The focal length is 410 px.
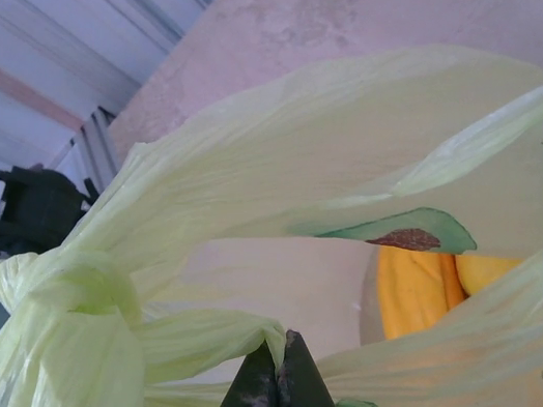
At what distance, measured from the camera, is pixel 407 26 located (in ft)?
1.230

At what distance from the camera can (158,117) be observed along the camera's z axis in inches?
22.40

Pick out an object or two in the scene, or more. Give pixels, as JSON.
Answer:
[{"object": "knotted pale yellow-green plastic bag", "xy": [308, 137]}]

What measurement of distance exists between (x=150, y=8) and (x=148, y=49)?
0.063 m

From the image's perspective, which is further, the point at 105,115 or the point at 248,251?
the point at 105,115

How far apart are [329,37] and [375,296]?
10.90 inches

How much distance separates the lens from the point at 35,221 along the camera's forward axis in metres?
0.382

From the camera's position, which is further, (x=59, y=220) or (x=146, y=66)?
(x=146, y=66)

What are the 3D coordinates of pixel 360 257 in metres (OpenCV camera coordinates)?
(0.069, 0.042, 0.314)

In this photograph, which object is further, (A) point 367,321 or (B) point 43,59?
(B) point 43,59

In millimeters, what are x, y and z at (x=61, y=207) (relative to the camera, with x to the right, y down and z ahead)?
(-205, 4, 399)

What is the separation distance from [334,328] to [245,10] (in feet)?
1.414

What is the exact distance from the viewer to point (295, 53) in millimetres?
451

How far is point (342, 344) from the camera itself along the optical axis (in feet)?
0.966

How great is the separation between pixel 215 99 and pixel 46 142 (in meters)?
0.368

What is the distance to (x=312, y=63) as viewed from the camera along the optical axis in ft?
1.413

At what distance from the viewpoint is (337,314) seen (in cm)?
30.7

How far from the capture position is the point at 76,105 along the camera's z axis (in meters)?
0.683
